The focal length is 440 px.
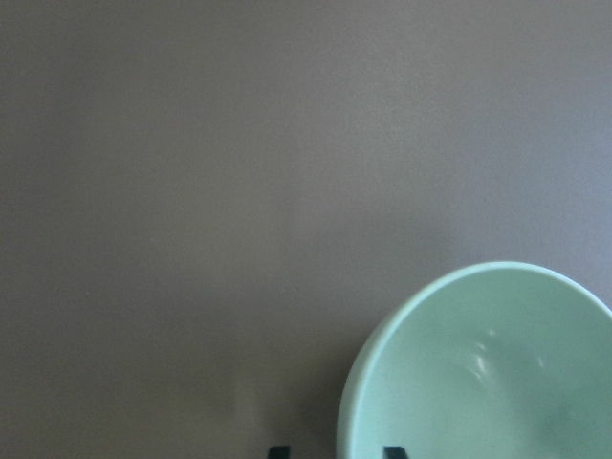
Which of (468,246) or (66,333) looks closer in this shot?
(66,333)

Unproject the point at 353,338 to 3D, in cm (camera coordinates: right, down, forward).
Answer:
(2.2, 5.0, 20.6)

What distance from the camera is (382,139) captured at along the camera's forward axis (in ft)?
0.754

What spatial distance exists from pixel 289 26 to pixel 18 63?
128mm

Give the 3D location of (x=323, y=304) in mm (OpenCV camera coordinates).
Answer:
(8, 34, 206)

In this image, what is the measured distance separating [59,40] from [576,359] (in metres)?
0.266

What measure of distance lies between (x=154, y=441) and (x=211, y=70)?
0.552ft

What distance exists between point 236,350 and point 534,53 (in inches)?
9.43

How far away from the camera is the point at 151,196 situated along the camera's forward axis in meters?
0.199

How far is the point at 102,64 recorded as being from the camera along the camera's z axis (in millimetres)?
206

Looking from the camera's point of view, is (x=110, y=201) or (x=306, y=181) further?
(x=306, y=181)

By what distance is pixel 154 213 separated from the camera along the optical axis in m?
0.198

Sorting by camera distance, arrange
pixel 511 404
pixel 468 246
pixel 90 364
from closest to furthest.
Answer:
pixel 90 364, pixel 511 404, pixel 468 246

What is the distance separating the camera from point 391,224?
0.222 meters

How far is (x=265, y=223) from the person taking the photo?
208mm

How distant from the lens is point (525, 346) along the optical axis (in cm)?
19.3

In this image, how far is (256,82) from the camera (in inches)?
8.68

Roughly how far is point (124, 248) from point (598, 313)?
0.640ft

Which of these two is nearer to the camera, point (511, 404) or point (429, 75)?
point (511, 404)

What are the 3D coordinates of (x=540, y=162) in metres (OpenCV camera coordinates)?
(0.131, -0.039, 0.249)

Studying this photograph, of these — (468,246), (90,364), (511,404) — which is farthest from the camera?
(468,246)

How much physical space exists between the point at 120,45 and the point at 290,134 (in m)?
0.090

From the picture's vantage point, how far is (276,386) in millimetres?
195
